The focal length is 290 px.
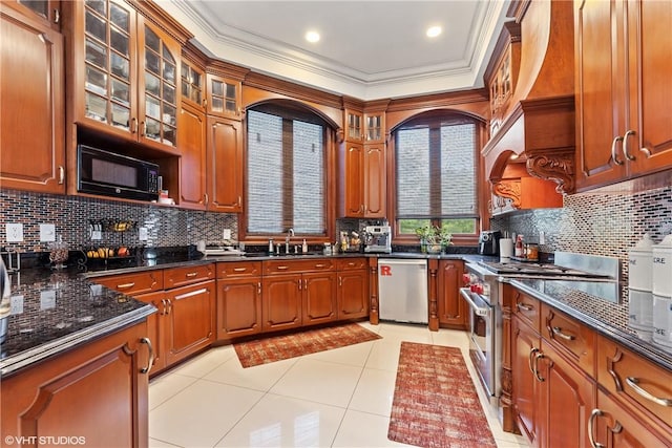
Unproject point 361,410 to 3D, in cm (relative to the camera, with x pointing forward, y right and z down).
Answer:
(192, 17, 123)

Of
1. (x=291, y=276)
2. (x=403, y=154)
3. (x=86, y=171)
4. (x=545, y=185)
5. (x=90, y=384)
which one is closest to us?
(x=90, y=384)

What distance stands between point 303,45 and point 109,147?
2242mm

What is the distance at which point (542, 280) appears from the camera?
1.71 m

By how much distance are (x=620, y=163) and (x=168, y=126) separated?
3.06m

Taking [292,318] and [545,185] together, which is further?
[292,318]

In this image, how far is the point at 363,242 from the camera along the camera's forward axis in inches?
165

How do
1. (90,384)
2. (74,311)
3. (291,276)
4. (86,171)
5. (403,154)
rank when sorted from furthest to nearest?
(403,154) > (291,276) > (86,171) > (74,311) > (90,384)

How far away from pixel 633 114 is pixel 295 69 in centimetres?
326

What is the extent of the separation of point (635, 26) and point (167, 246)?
3.53 metres

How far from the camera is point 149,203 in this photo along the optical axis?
247 cm

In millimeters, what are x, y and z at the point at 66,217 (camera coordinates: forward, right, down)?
(2207, -2037, -48)

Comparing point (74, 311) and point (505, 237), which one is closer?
point (74, 311)

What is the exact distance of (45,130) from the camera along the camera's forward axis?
175 cm

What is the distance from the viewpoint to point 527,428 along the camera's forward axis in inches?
59.2

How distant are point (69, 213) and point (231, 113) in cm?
178

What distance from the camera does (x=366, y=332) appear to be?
3379 mm

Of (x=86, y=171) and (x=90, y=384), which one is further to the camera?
(x=86, y=171)

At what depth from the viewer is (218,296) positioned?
2885 millimetres

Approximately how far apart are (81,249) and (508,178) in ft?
11.6

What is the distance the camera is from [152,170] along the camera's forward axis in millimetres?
2508

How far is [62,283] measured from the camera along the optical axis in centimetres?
143

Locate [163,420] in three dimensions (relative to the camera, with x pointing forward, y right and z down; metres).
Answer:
(1.80, -1.06, 1.21)
